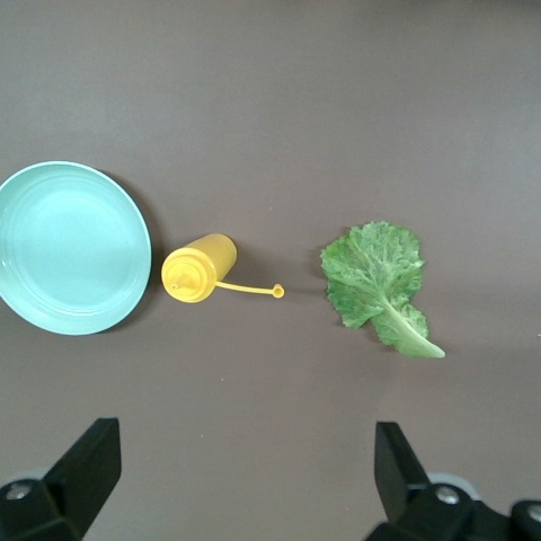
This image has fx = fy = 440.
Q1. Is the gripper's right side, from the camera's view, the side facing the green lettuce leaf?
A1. yes

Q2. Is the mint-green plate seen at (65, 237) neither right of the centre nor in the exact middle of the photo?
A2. yes

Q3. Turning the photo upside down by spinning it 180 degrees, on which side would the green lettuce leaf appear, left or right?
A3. left

